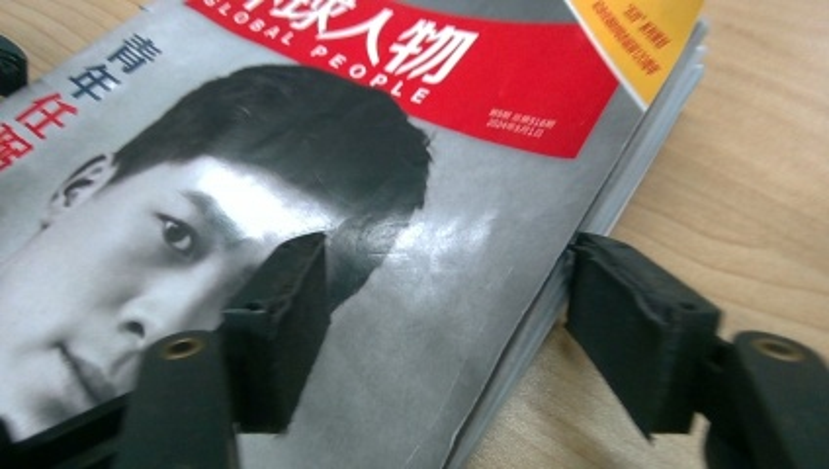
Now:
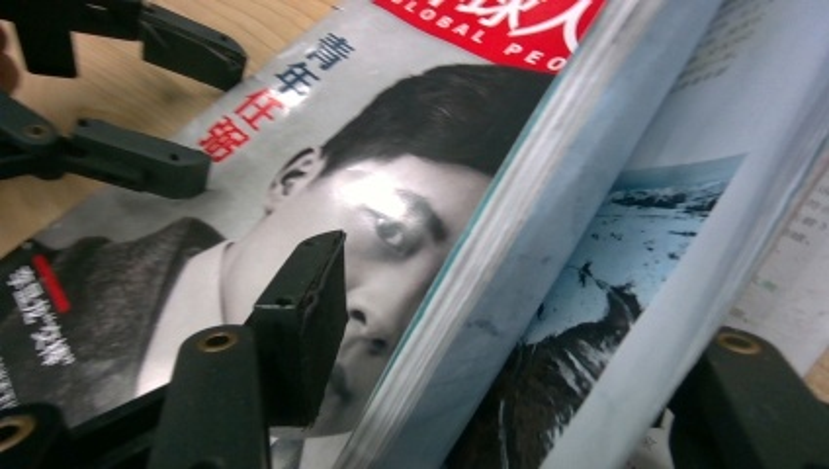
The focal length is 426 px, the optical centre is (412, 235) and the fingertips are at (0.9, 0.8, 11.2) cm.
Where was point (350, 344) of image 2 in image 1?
[125, 360]
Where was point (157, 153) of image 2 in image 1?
out of view
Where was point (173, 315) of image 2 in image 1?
out of view
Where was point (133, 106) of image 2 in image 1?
out of view
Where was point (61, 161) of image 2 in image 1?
out of view
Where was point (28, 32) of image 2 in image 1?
out of view
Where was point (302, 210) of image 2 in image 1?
[84, 221]
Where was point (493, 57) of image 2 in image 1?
[300, 58]
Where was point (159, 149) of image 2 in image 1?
out of view
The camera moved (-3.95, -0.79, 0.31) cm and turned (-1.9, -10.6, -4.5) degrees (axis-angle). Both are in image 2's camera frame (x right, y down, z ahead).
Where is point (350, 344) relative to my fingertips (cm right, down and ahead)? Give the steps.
In image 1: (125, 360)
Lens distortion: small
With the camera's turn undone = (125, 360) rotated by (1.9, 10.6, 4.5) degrees = (222, 316)
Parallax in x = 222 − 350 = -128 px
Pixels from centre = 222 − 412 = -190 px
Depth = (focal length × move right − pixels from centre × move ahead) ÷ parallax = (426 × (-3.95) − (-190) × 0.31) ÷ (-128) = (-1682.7 − (-58.9)) ÷ (-128) = -1623.8 ÷ (-128) = 12.7 cm
Right of the camera = (x − centre x) × depth ÷ focal length = (350 − 412) × 12.7 ÷ 426 = -1.8 cm
Down from the camera = (y − centre y) × depth ÷ focal length = (344 − 235) × 12.7 ÷ 426 = 3.2 cm
From the fingertips = (right, down, depth) − fingertips = (-1.8, 3.2, 12.7) − (0.9, 0.8, 11.2) = (-2.7, 2.4, 1.5) cm
If I closed now, would that point be between the fingertips? no
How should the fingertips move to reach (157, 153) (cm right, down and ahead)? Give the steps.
In image 1: out of view, so can't triangulate
Depth by eye ≈ 13.8 cm
Right of the camera = (x − centre x) × depth ÷ focal length = (157 − 412) × 13.8 ÷ 426 = -8.3 cm
Down from the camera = (y − centre y) × depth ÷ focal length = (153 − 235) × 13.8 ÷ 426 = -2.7 cm
From the fingertips = (right, down, depth) − fingertips = (-8.3, -2.7, 13.8) − (0.9, 0.8, 11.2) = (-9.2, -3.5, 2.6) cm
If I closed now, would that point be between the fingertips? no
